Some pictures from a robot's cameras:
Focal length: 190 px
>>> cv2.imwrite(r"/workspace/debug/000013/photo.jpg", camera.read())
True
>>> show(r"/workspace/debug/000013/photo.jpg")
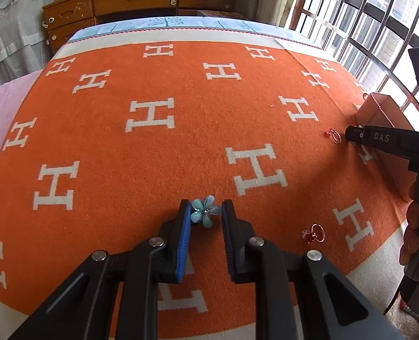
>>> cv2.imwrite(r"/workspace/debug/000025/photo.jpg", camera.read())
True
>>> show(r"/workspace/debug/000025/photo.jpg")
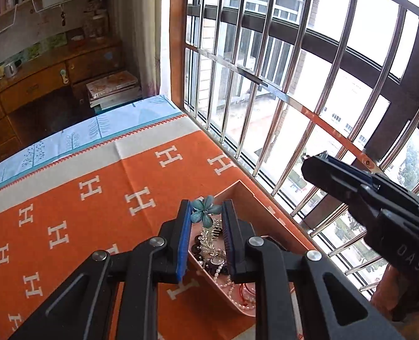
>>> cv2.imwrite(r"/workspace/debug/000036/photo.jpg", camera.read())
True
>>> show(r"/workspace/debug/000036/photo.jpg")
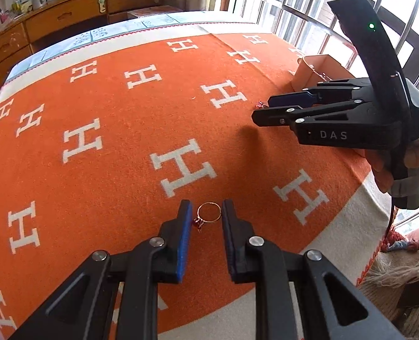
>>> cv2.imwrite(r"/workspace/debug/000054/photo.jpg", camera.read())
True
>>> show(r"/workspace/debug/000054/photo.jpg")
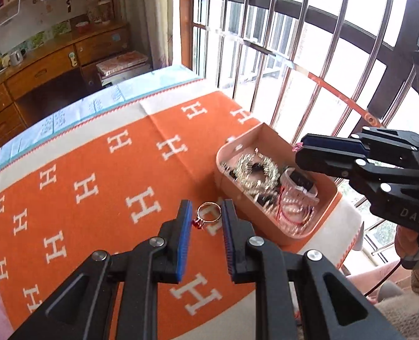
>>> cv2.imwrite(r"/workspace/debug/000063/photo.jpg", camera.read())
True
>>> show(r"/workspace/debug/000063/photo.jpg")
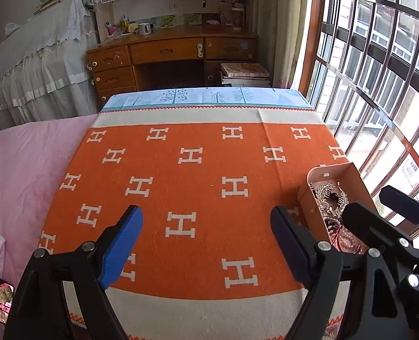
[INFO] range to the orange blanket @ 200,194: 33.3 centimetres
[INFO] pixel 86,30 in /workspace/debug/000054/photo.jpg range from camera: 79.9 centimetres
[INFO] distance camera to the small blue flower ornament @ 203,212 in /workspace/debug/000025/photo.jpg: 12.1 centimetres
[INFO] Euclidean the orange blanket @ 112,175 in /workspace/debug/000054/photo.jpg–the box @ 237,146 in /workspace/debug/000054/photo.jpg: 21.9 centimetres
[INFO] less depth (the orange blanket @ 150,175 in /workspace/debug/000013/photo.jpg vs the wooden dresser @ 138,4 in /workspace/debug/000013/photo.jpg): the orange blanket
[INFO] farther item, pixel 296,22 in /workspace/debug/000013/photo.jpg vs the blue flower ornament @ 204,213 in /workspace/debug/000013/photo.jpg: pixel 296,22 in /workspace/debug/000013/photo.jpg
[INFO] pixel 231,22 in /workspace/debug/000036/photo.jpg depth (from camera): 39.0 centimetres
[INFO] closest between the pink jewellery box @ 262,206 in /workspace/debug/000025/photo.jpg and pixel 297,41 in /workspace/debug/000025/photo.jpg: the pink jewellery box @ 262,206 in /workspace/debug/000025/photo.jpg
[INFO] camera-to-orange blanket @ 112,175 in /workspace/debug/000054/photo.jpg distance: 30.2 centimetres
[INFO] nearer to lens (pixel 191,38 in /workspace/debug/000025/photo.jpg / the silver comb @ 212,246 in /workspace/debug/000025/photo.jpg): the silver comb @ 212,246 in /workspace/debug/000025/photo.jpg
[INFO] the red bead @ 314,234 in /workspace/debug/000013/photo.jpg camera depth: 12.5 centimetres
